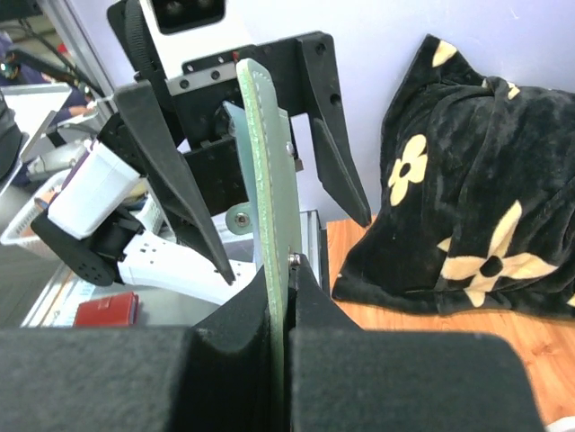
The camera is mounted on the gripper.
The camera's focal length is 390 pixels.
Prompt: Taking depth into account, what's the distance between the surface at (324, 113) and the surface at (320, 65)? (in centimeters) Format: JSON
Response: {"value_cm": 3.0}

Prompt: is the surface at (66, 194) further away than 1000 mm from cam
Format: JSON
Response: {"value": false}

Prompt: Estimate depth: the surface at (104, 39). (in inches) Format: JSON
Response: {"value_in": 23.9}

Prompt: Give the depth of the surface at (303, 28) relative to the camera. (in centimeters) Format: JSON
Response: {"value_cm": 59.6}

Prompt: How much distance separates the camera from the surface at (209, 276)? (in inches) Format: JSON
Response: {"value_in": 19.8}

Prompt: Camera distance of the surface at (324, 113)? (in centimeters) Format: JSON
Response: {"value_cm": 23.9}

